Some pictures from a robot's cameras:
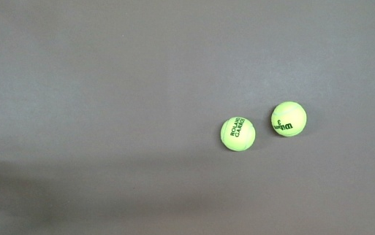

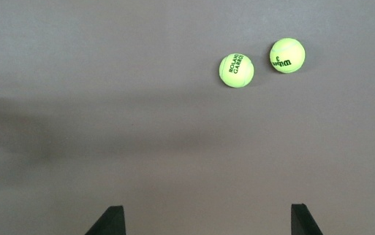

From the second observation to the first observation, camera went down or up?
Up

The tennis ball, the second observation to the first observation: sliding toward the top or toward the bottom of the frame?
Toward the bottom

